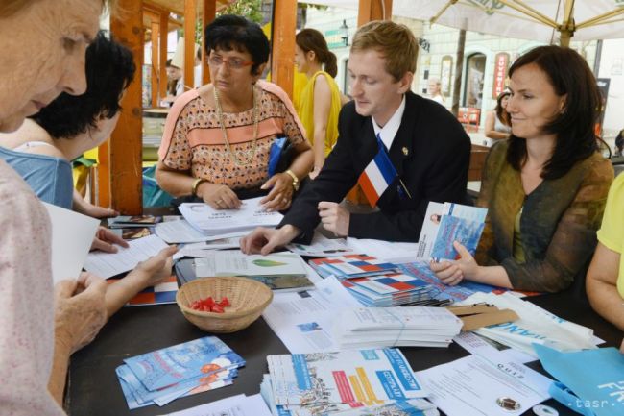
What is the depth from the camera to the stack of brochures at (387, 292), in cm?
146.7
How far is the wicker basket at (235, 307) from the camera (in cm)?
134.5
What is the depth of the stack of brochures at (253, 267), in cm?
161.1
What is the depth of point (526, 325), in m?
1.34
